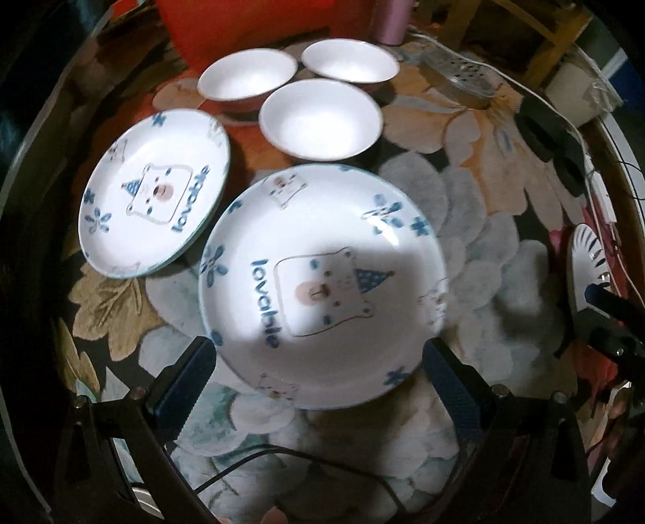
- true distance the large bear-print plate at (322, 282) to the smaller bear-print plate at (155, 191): 194 millimeters.
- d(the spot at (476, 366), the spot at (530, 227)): 201 millimeters.
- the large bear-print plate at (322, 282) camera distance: 200 millimeters.
